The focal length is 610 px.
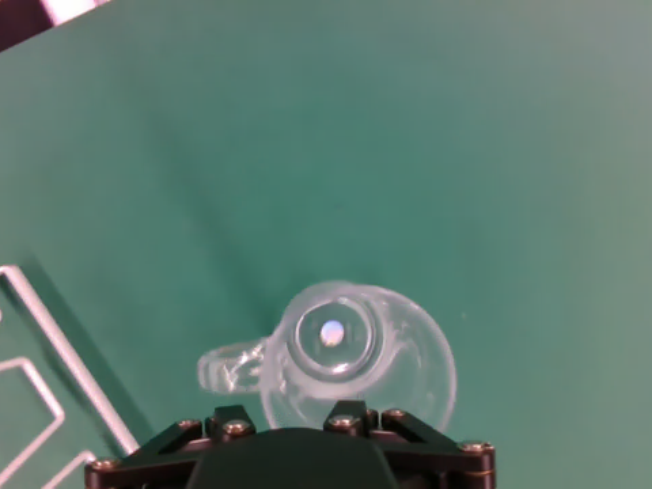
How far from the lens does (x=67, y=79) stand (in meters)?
0.393

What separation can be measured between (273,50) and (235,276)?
15.0cm

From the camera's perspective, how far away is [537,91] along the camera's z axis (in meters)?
0.415

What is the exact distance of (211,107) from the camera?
1.314 ft

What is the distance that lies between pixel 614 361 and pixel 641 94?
0.180 metres

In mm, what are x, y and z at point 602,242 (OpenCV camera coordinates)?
(185, -1, 423)

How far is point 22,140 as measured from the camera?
0.392 m

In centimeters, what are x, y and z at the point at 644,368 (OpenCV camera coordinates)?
(21.6, 8.5, 42.9)

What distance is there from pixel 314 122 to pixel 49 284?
204 millimetres

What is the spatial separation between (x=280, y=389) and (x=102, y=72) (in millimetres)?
238

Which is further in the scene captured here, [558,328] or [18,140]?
[558,328]

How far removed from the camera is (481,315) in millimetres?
419

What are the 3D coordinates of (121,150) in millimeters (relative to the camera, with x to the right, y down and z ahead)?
(-134, -62, 397)

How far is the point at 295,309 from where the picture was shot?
40.9 centimetres

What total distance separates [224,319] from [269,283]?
3.9cm

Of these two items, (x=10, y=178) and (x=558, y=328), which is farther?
(x=558, y=328)

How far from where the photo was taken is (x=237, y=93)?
40.1cm

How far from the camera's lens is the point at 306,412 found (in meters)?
0.412

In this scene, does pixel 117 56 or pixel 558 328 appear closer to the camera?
pixel 117 56

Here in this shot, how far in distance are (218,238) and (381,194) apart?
0.112 meters

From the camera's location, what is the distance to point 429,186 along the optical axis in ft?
1.355
